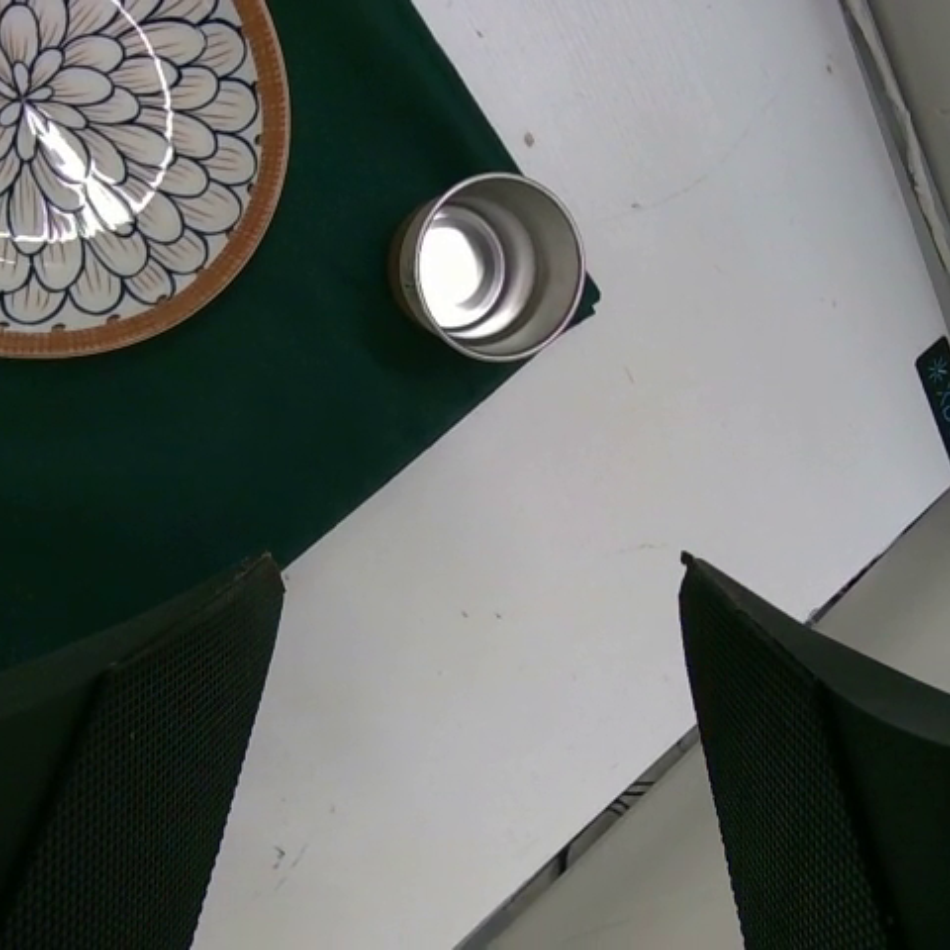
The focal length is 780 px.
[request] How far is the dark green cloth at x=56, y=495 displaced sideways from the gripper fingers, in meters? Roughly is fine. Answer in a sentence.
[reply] The horizontal offset in the image from the tool tip to the dark green cloth at x=56, y=495 is 0.21 m to the left.
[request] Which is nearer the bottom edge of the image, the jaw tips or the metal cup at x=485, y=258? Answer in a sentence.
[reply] The jaw tips are closer to the bottom edge than the metal cup at x=485, y=258.
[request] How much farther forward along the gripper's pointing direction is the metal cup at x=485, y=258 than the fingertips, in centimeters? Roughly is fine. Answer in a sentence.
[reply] For the fingertips to be even with the metal cup at x=485, y=258, the arm must advance 27 cm.
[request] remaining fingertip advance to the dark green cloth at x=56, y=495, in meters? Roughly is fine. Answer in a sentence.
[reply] The gripper's remaining advance to be level with the dark green cloth at x=56, y=495 is 0.14 m.
